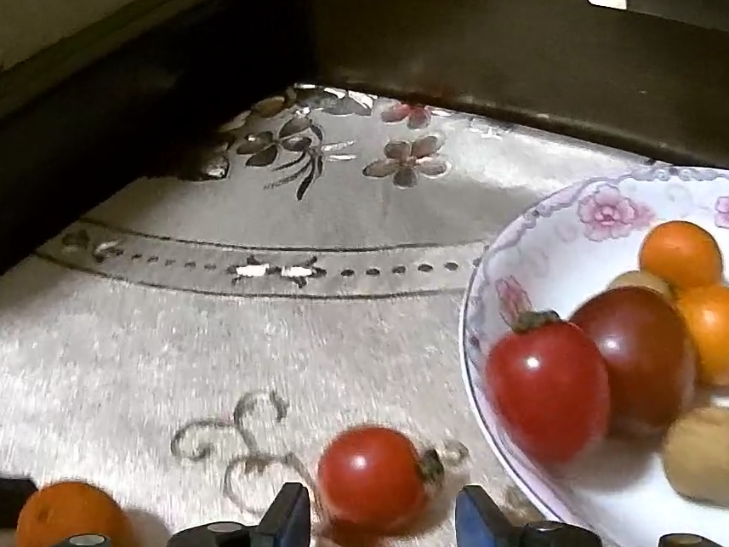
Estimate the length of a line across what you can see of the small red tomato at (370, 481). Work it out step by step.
Real size ≈ 3.0 cm
Edges: (358, 426), (382, 535)
Size in pixels = √((382 - 358)² + (535 - 426)²) = 112 px
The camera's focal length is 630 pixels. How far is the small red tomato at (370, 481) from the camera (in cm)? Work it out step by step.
Distance = focal length · real size / size in pixels = 630 · 3.0 / 112 = 16.9 cm
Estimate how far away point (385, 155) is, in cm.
30.6
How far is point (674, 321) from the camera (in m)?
0.155
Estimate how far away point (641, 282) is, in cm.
19.0
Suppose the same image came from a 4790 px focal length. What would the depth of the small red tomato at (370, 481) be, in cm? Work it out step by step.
Distance = focal length · real size / size in pixels = 4790 · 3.0 / 112 = 128.3 cm
